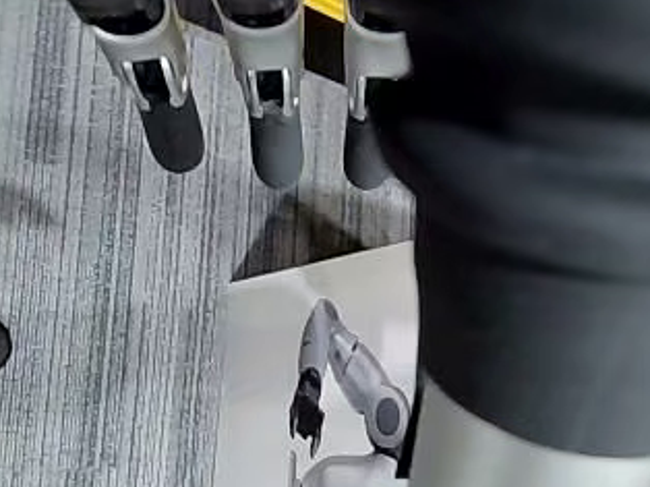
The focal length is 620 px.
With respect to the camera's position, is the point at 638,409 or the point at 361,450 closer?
the point at 638,409

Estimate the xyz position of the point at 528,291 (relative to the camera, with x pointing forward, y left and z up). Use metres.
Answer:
(0.063, -0.021, -0.005)

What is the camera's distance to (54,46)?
64.7 cm

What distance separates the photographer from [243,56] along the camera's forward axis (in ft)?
0.53

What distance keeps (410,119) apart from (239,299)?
0.62 meters

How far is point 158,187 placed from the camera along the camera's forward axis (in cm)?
66.3

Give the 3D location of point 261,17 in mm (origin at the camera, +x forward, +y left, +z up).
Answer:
(141, 13, 47)

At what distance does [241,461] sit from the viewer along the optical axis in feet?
1.96

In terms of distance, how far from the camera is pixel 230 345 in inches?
26.11

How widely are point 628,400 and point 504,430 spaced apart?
0.01 m

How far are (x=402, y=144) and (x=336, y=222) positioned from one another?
0.70 meters

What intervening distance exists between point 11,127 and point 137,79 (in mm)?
528

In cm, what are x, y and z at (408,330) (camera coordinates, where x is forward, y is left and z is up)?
(41.1, -5.7, -5.8)

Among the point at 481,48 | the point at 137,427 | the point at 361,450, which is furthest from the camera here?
the point at 137,427

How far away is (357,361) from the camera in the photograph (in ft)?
1.49

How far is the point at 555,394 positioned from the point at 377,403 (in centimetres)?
36.6

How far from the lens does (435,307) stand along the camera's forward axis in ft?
0.24

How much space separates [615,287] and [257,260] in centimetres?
65.0

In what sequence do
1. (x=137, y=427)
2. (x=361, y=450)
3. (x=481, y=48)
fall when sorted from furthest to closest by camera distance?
1. (x=137, y=427)
2. (x=361, y=450)
3. (x=481, y=48)

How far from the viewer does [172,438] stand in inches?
23.91

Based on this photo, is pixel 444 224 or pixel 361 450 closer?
pixel 444 224

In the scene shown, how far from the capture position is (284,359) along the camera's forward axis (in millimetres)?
567
